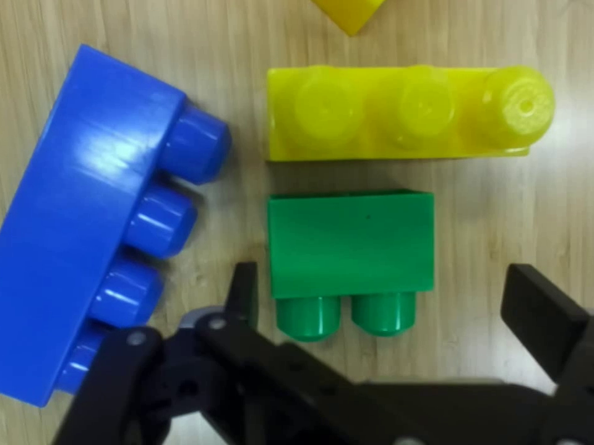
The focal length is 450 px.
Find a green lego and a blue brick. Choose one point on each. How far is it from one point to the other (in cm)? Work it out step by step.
Green lego: pixel (350, 240), depth ≈ 16.3 cm
Blue brick: pixel (64, 289), depth ≈ 16.2 cm
Offset across the image ≈ 10.4 cm
Depth offset = 16.3 − 16.2 = 0.1 cm
Straight-line distance = √(offset across the image² + depth offset²) = √(10.4² + 0.1²) = 10.4 cm
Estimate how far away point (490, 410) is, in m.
0.088
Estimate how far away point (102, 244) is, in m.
0.161
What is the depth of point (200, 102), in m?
0.186
